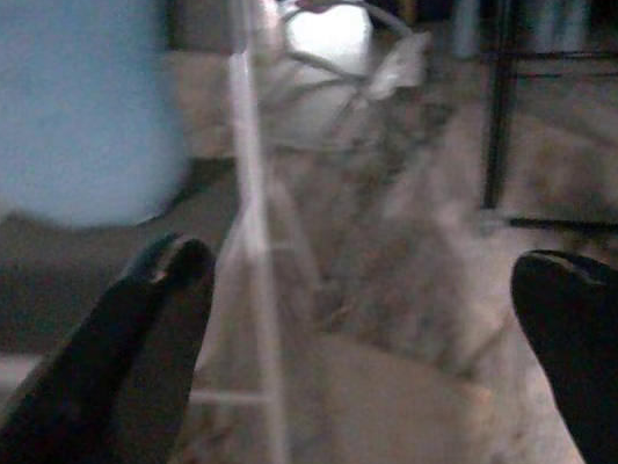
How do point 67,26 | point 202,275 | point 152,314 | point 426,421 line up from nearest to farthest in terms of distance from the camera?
point 152,314
point 202,275
point 67,26
point 426,421

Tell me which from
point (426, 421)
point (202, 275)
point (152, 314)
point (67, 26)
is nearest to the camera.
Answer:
point (152, 314)

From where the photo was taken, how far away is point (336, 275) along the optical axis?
3.121 feet

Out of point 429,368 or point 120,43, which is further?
point 429,368

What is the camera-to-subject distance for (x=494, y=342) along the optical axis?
0.802 m

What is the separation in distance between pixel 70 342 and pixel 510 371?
0.822 metres

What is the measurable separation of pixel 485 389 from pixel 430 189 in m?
0.488

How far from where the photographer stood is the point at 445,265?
92.7cm

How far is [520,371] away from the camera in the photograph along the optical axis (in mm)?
761

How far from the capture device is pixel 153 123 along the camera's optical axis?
50.6 cm

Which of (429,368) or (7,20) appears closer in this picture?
(7,20)

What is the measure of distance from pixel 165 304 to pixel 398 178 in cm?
109.3

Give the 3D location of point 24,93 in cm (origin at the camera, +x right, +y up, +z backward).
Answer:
(-29.6, 14.5, -50.4)

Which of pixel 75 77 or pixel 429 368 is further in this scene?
pixel 429 368

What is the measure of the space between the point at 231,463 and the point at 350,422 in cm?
19.8

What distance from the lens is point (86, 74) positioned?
48.4 cm

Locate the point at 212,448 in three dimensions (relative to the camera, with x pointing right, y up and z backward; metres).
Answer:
(-0.154, -0.347, -0.754)

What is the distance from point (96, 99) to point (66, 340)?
488 mm

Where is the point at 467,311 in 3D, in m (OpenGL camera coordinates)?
(0.295, -0.147, -0.850)

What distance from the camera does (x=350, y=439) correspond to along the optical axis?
29.00 inches

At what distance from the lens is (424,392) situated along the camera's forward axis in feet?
2.516

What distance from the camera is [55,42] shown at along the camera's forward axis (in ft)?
1.566

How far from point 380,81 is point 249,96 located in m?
0.665
